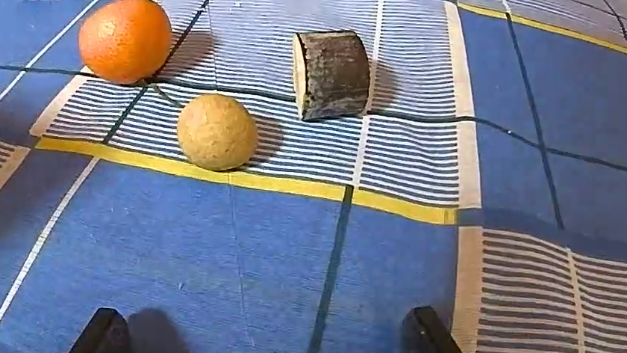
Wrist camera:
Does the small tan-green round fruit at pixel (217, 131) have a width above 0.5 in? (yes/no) yes
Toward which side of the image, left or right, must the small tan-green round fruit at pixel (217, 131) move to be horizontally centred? right
